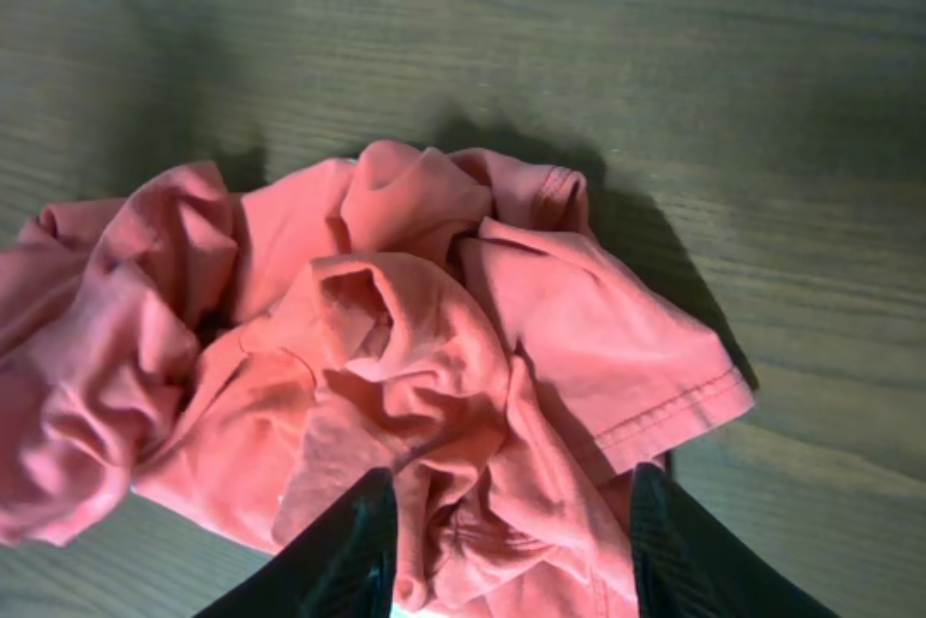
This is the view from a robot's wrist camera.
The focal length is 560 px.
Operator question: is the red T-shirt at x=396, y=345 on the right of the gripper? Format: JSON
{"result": false}
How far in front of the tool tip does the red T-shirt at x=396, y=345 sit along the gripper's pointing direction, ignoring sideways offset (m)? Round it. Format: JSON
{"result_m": 0.11}
